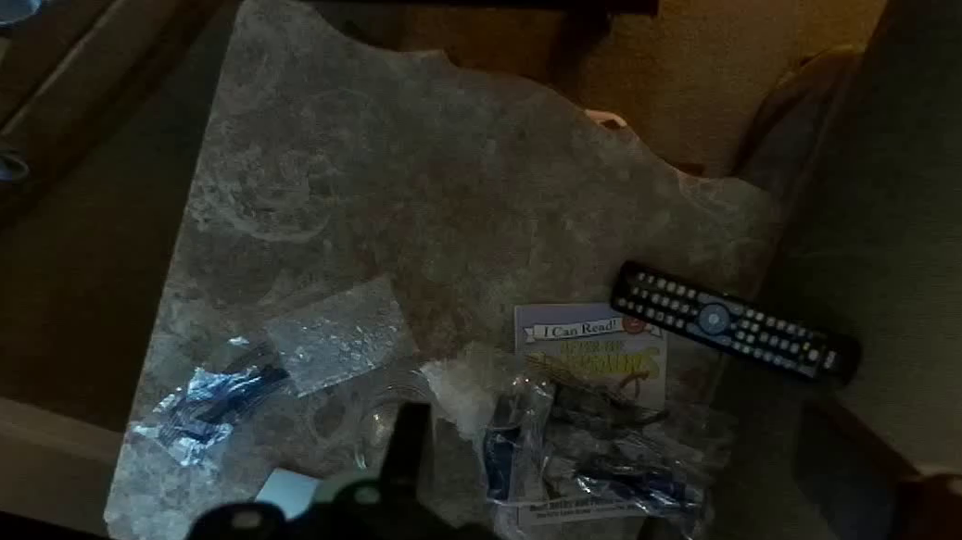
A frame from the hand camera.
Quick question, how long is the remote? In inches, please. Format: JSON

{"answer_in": 8.5}

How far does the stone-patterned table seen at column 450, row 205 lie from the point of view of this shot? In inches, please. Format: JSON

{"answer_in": 25.3}

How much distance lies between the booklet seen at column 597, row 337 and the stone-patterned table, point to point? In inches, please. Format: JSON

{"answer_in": 7.6}

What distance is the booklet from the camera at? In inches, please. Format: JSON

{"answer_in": 26.5}

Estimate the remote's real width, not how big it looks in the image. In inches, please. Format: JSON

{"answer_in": 1.9}

